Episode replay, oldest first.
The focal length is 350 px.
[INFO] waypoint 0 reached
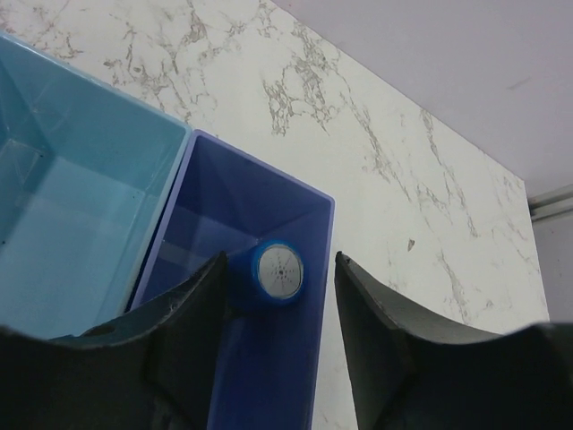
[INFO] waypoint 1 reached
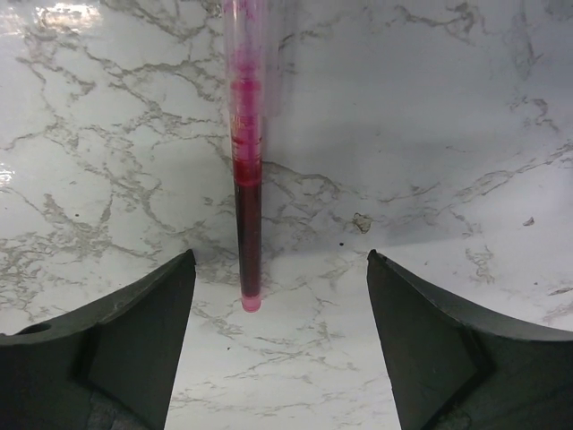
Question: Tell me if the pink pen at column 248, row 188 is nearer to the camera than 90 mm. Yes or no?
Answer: no

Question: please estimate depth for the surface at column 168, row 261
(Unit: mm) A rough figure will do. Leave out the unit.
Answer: 139

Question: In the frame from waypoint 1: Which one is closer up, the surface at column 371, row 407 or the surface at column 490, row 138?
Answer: surface at column 490, row 138

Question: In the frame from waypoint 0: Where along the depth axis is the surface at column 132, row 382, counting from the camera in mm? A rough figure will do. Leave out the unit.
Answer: 60

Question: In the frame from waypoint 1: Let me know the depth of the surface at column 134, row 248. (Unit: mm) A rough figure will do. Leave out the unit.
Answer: 143

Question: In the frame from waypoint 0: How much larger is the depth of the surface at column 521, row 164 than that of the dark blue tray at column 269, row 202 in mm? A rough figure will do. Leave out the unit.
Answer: 267

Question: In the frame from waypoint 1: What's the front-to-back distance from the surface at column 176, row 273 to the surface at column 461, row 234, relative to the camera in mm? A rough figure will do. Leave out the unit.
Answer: 35

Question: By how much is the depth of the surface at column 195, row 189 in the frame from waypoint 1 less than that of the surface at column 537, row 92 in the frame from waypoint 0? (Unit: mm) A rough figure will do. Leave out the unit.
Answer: 223

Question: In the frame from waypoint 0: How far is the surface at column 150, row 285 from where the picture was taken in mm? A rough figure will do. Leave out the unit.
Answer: 176

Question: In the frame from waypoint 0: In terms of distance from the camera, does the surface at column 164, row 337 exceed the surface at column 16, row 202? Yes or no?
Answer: no

